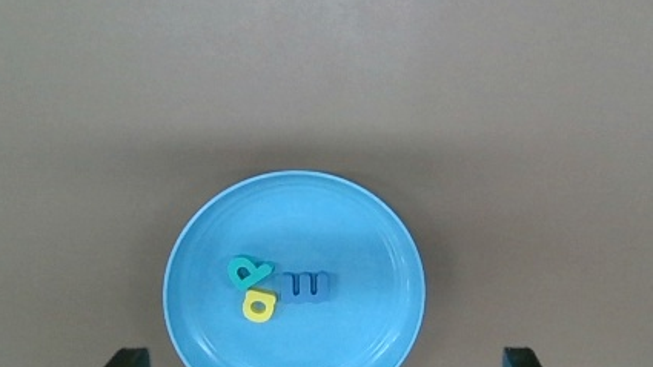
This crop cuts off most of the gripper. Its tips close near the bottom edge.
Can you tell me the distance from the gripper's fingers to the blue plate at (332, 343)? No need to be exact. 33cm
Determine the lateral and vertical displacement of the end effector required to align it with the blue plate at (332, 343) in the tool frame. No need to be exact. 2cm left; 13cm down
